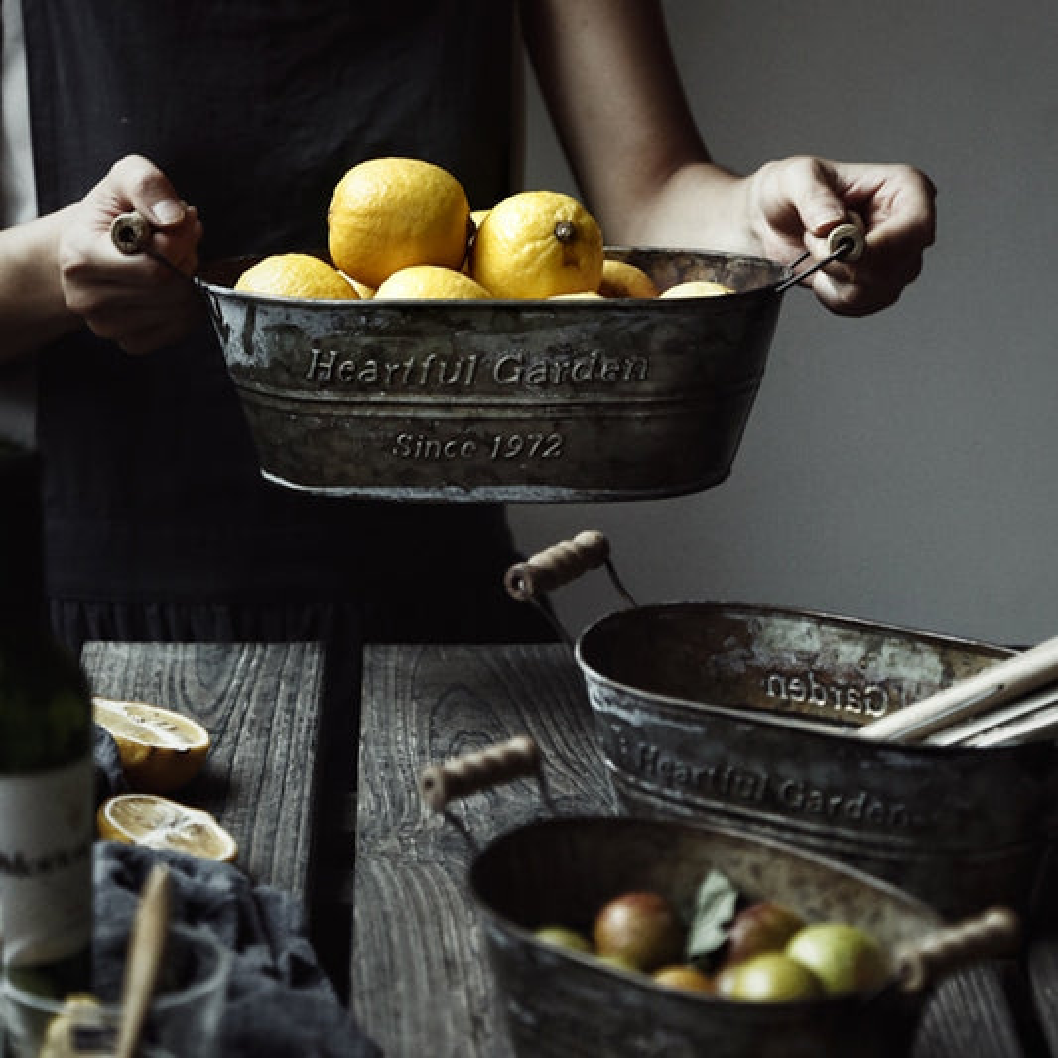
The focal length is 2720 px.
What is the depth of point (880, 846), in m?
1.200
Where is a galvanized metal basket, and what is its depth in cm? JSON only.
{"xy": [503, 388], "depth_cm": 134.8}
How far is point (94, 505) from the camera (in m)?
1.804
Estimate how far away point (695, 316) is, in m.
1.336
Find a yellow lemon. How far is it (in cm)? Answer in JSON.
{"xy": [397, 219], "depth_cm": 140.0}
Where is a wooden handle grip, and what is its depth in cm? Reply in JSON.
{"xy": [957, 947], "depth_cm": 101.9}
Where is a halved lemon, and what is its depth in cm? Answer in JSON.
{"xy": [165, 826], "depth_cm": 130.7}
